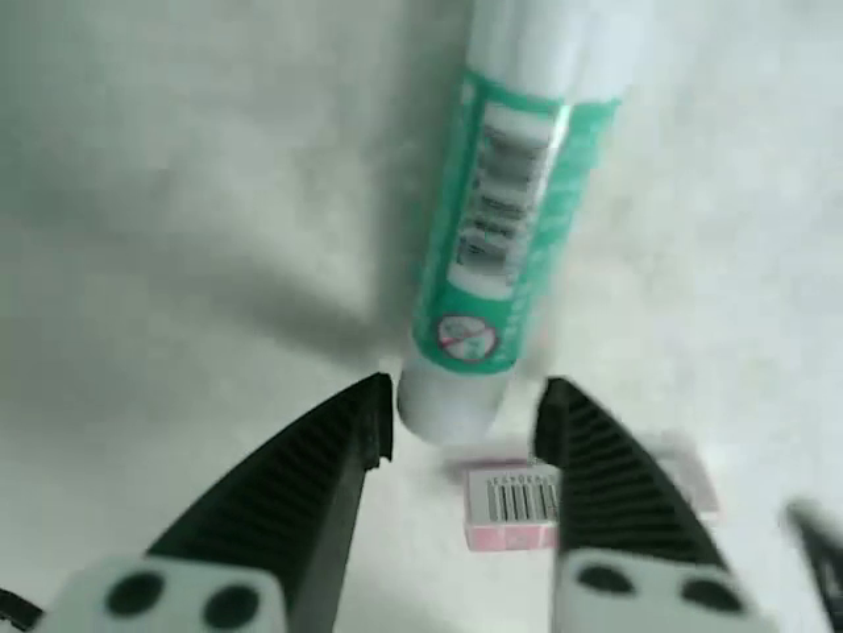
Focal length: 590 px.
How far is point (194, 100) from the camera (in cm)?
9.2
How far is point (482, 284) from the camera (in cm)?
9.5
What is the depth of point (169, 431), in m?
0.144
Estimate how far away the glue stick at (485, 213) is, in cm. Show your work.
True size ≈ 2.0 cm
Edge pixels: (439, 204), (568, 230)
Size in pixels = √((568 − 439)² + (230 − 204)²) = 132 px
Depth = focal length × true size ÷ size in pixels = 590 × 2.0 ÷ 132 = 8.9 cm
